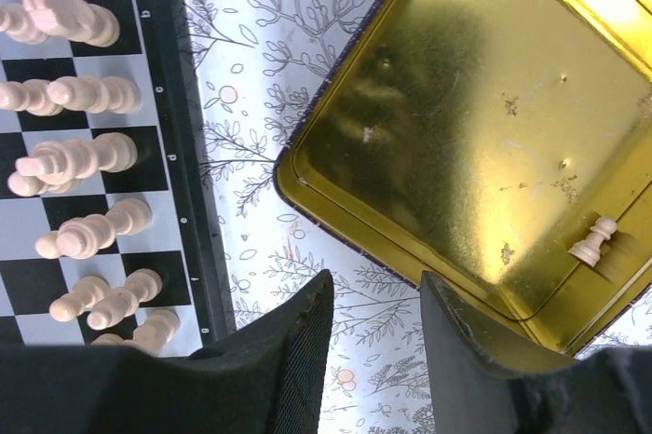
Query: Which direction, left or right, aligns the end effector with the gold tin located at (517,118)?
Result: Right
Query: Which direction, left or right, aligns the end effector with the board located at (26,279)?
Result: Left
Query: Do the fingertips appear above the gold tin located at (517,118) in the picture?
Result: No
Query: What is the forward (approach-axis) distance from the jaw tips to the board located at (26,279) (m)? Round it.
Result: 0.03 m
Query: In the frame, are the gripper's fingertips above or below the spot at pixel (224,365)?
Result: Above
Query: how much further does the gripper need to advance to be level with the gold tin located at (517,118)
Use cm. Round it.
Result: 10 cm
